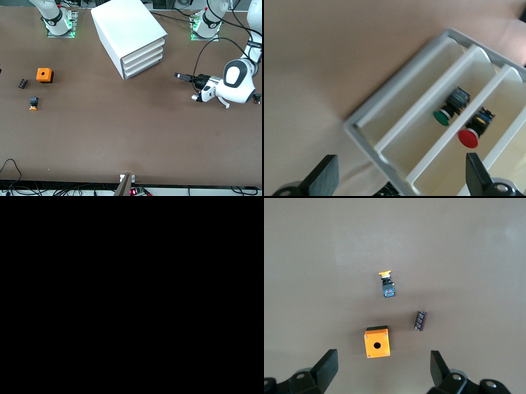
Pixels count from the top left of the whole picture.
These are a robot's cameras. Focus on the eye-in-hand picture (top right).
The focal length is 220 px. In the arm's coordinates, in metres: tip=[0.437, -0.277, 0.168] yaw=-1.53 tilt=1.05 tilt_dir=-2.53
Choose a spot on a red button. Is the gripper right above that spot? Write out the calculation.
Red button: at (474, 129)
Spot straight below the gripper: (301, 46)
Offset right in the picture ≈ 0.151 m
Offset up in the picture ≈ -0.183 m
Picture right, in the arm's axes = (cos(yaw), sin(yaw)) = (cos(-1.53), sin(-1.53)) = (0.041, -0.999)
Picture up, in the arm's axes = (-sin(yaw), cos(yaw)) = (0.999, 0.041)
Move = offset right × picture right + offset up × picture up = 0.151 × (0.041, -0.999) + (-0.183) × (0.999, 0.041) = (-0.177, -0.158) m
Goal = tip + move = (0.437, -0.277) + (-0.177, -0.158) = (0.260, -0.435) m
Distance to move = √((-0.177)² + (-0.158)²) = 0.237 m
Lined up (within 0.02 m)? 0.237 ≥ 0.02, so no
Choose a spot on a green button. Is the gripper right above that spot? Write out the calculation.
Green button: at (450, 107)
Spot straight below the gripper: (301, 46)
Offset right in the picture ≈ 0.159 m
Offset up in the picture ≈ -0.194 m
Picture right, in the arm's axes = (cos(yaw), sin(yaw)) = (cos(-1.53), sin(-1.53)) = (0.041, -0.999)
Picture up, in the arm's axes = (-sin(yaw), cos(yaw)) = (0.999, 0.041)
Move = offset right × picture right + offset up × picture up = 0.159 × (0.041, -0.999) + (-0.194) × (0.999, 0.041) = (-0.187, -0.167) m
Goal = tip + move = (0.437, -0.277) + (-0.187, -0.167) = (0.250, -0.444) m
Distance to move = √((-0.187)² + (-0.167)²) = 0.251 m
Lined up (within 0.02 m)? 0.251 ≥ 0.02, so no
